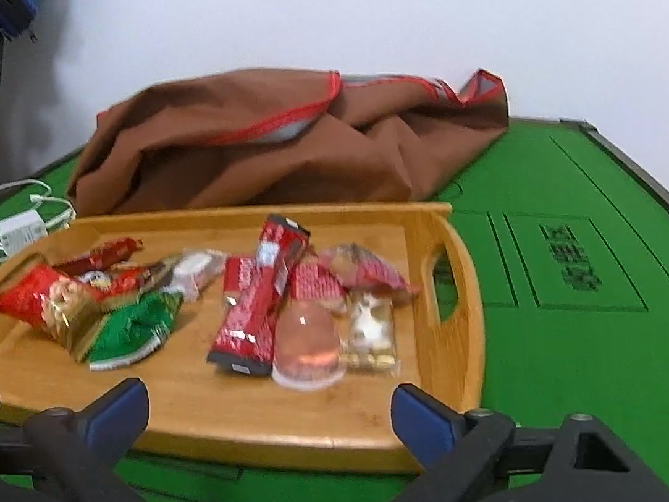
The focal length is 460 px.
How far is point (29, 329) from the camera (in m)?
0.322
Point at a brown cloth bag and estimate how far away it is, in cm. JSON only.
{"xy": [290, 146], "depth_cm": 39.5}
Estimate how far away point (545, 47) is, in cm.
63.6
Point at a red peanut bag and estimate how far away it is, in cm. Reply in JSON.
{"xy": [42, 305], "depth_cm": 28.6}
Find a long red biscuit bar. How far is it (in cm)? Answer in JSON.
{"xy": [257, 302], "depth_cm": 27.9}
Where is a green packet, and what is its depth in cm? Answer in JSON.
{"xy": [129, 329], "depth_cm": 27.1}
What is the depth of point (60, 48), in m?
0.887
